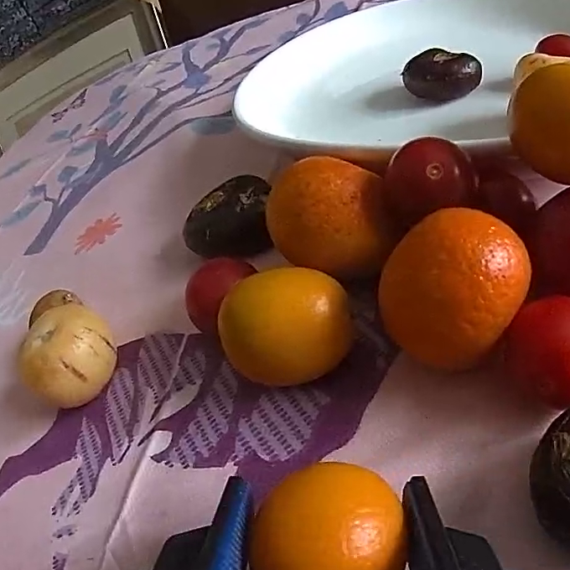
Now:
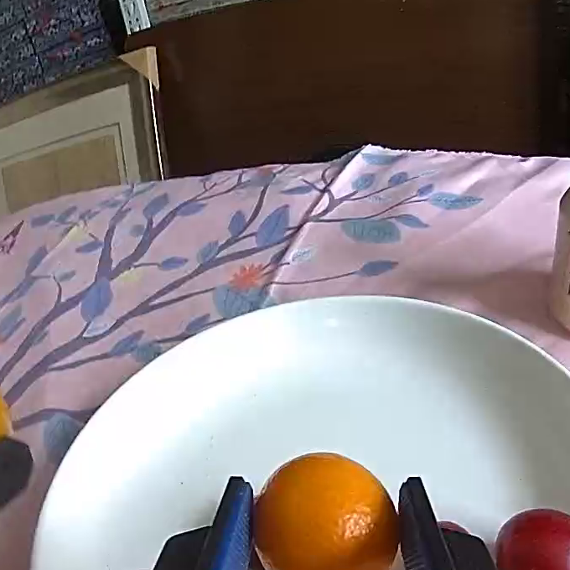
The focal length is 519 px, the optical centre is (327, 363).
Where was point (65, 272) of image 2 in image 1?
[154, 83]
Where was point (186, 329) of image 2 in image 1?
hidden
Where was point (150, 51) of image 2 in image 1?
out of view
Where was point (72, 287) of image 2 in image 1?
[167, 84]
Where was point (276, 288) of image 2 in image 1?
hidden
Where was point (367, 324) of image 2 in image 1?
[446, 5]
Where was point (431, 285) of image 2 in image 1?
hidden
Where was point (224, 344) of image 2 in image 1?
[345, 26]
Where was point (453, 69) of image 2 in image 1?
out of view
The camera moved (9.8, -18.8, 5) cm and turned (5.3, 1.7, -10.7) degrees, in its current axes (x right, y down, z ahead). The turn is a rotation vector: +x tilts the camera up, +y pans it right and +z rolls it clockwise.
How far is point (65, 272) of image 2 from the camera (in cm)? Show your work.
Same point in image 1: (154, 83)
Lens distortion: too large to triangulate
Depth by eye ≈ 41.7 cm
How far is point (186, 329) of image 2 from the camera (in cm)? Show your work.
Same point in image 1: hidden, so can't triangulate
Depth by eye ≈ 33.8 cm
